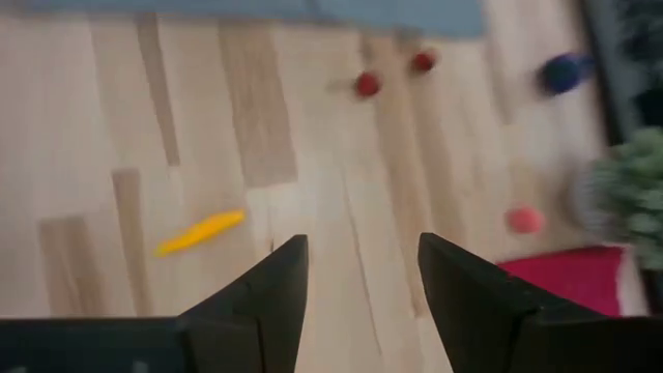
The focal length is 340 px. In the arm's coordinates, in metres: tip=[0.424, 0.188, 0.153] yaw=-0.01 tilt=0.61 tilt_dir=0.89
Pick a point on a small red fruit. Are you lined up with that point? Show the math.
Small red fruit: at (367, 83)
Going straight down, the gripper lands at: (260, 231)
Gap right in the image ≈ 0.094 m
Gap up in the image ≈ 0.136 m
Image right, in the arm's axes = (cos(yaw), sin(yaw)) = (cos(-0.01), sin(-0.01)) = (1.000, -0.010)
Image up, in the arm's axes = (-sin(yaw), cos(yaw)) = (0.010, 1.000)
Move = gap right * image right + gap up * image up = 0.094 * (1.000, -0.010) + 0.136 * (0.010, 1.000) = (0.095, 0.135) m
Goal = tip + move = (0.424, 0.188) + (0.095, 0.135) = (0.519, 0.323) m
Length of the move = sqrt(0.095^2 + 0.135^2) = 0.165 m
Lined up (within 0.02 m)? 0.165 >= 0.02, so no
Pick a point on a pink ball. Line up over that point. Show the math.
Pink ball: at (525, 221)
Going straight down, the gripper lands at: (260, 231)
Gap right in the image ≈ 0.291 m
Gap up in the image ≈ 0.009 m
Image right, in the arm's axes = (cos(yaw), sin(yaw)) = (cos(-0.01), sin(-0.01)) = (1.000, -0.010)
Image up, in the arm's axes = (-sin(yaw), cos(yaw)) = (0.010, 1.000)
Move = gap right * image right + gap up * image up = 0.291 * (1.000, -0.010) + 0.009 * (0.010, 1.000) = (0.291, 0.006) m
Goal = tip + move = (0.424, 0.188) + (0.291, 0.006) = (0.715, 0.194) m
Length of the move = sqrt(0.291^2 + 0.006^2) = 0.291 m
Lined up to begin with (within 0.02 m)? 0.291 >= 0.02, so no
